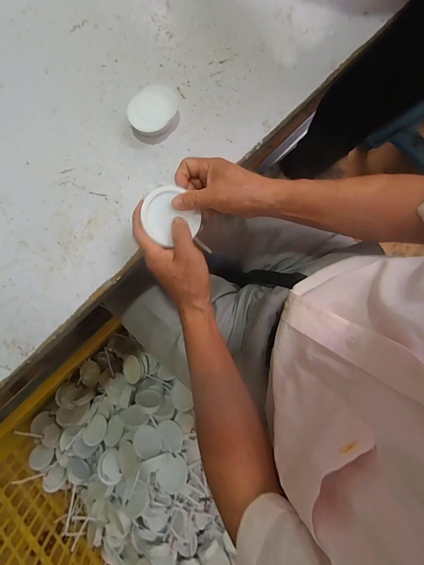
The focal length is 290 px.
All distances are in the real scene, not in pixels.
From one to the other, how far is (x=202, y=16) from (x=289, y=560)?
24.36 inches

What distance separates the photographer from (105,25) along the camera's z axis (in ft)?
1.196

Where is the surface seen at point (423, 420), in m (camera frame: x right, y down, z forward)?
(0.123, 0.074, 0.216)

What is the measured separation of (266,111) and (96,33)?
0.967ft

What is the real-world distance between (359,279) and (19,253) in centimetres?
41.9

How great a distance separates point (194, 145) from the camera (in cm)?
38.6

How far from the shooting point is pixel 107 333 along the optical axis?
733 mm

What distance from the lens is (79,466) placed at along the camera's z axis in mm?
942

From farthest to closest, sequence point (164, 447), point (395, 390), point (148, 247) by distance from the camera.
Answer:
point (164, 447) → point (148, 247) → point (395, 390)

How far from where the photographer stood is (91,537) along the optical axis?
0.963 meters

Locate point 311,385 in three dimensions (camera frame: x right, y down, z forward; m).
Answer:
(0.092, 0.090, 0.331)

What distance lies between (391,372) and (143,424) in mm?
707

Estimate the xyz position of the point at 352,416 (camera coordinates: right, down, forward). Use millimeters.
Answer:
(101, 91, 264)

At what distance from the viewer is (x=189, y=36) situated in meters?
0.378

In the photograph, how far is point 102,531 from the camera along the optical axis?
3.130 feet

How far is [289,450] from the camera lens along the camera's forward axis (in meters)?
0.325

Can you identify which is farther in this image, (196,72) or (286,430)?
(196,72)

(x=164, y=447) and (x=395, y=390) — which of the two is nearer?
(x=395, y=390)

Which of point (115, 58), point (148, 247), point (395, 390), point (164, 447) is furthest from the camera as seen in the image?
point (164, 447)

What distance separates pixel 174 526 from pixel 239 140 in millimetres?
961

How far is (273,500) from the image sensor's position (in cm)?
31.8

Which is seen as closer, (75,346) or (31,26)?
(31,26)

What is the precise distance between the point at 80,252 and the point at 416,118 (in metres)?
1.126
